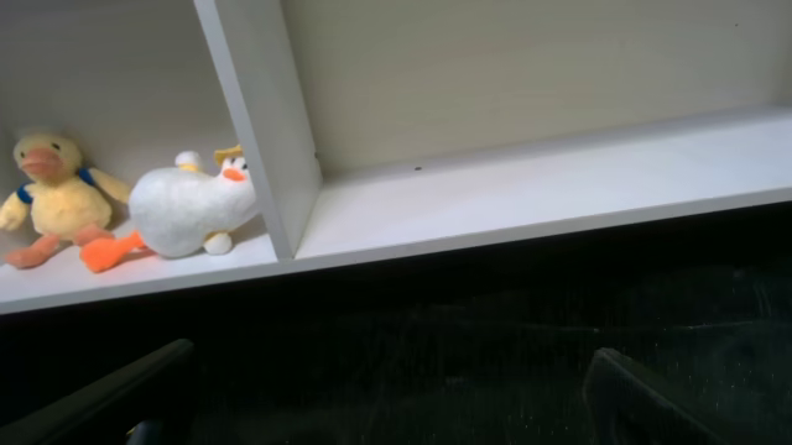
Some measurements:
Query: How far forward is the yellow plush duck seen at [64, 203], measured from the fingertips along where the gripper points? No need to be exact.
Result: 11 in
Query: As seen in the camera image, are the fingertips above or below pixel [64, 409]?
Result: above
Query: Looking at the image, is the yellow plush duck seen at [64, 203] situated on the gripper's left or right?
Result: left
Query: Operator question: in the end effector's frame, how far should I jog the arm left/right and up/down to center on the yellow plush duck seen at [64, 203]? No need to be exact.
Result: left 13 in and down 4 in
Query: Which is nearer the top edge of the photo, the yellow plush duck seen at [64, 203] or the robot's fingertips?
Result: the yellow plush duck seen at [64, 203]
